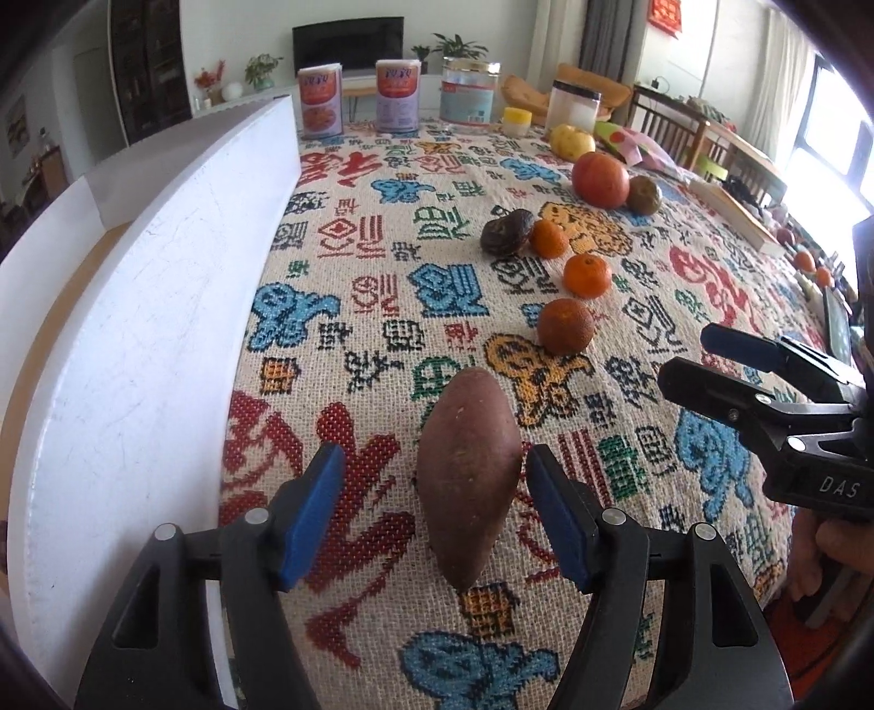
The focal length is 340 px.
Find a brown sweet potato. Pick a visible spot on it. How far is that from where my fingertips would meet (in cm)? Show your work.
Where the fingertips would meet: pixel (432, 449), depth ≈ 13.1 cm
Brown sweet potato: pixel (467, 481), depth ≈ 10.5 cm
Forward = object depth − fingertip depth = 10.5 − 13.1 = -2.6 cm
Right of the fingertips ≈ 1.2 cm
Down from the fingertips ≈ 0.4 cm
Distance = √(forward² + right² + down²) = √((-2.6)² + 1.2² + 0.4²) = 2.9 cm
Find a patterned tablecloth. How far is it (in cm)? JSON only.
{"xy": [382, 229], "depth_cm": 24.7}
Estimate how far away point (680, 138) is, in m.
1.295
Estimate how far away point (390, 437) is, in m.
0.148
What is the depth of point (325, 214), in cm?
26.1
